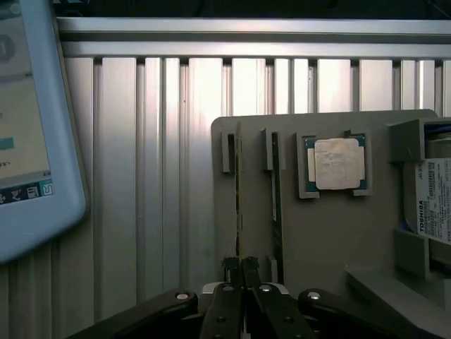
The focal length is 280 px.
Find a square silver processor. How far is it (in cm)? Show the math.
Location: (335, 159)
Edges: (308, 165), (363, 163)
Span in the image = sqrt((363 - 308)^2 + (165 - 163)^2) = 55 px
True span: about 4.8 cm
Distance from the camera = focal length * true span / span in the image = 280 * 4.8 / 55 = 24.4 cm
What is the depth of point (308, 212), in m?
0.247
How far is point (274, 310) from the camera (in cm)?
8.7
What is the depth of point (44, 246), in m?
0.253
